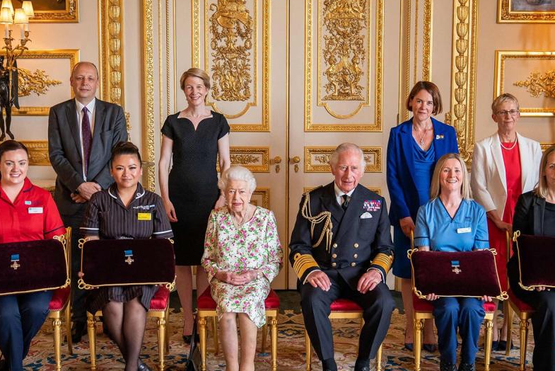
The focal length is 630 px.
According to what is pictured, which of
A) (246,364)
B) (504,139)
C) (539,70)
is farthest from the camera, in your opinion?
(539,70)

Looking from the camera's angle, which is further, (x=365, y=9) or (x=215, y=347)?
(x=365, y=9)

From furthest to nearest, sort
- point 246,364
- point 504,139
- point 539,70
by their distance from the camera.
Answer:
point 539,70
point 504,139
point 246,364

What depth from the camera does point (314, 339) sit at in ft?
10.1

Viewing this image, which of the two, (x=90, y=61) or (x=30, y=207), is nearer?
(x=30, y=207)

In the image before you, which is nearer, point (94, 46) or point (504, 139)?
point (504, 139)

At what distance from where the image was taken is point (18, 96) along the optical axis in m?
4.79

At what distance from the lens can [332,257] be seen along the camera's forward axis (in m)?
3.25

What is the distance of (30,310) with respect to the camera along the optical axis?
3.11m

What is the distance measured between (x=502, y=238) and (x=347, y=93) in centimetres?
181

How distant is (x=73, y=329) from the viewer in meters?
3.83

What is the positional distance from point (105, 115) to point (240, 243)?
4.10 feet

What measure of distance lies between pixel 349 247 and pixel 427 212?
1.48 ft

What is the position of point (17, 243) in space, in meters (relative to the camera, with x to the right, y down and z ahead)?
(-1.26, 0.28, 3.08)

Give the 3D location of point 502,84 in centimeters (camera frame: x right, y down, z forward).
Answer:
(173, -78, 482)

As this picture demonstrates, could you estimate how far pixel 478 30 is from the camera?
479 centimetres

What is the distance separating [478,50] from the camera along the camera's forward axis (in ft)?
15.8

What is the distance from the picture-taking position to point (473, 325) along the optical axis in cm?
306

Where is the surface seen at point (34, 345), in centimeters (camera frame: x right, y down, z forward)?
(-142, 93, 371)

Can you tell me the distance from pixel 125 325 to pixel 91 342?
23 cm

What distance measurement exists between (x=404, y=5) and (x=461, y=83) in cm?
75

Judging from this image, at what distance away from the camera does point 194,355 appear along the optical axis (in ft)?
10.4

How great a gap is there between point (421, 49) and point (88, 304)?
310cm
